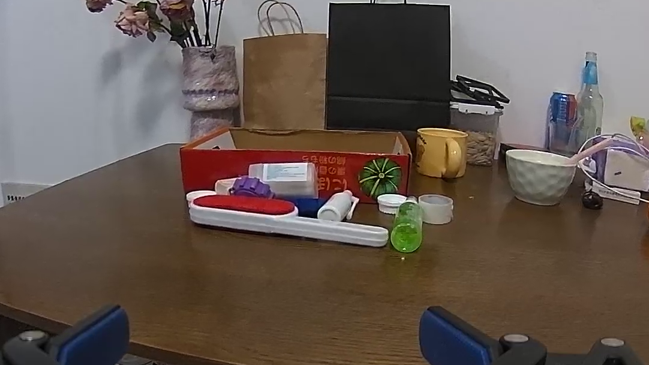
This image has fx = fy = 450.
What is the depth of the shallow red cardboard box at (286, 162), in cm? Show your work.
True size ≈ 32.8 cm
Endpoints: (181, 160), (410, 166)
Size in pixels = √((410 − 181)² + (166 − 160)²) = 229 px
Depth = focal length × true size / size in pixels = 450 × 32.8 / 229 = 64.5 cm
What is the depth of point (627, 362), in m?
0.065
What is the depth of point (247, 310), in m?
0.349
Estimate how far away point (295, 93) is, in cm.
96.4
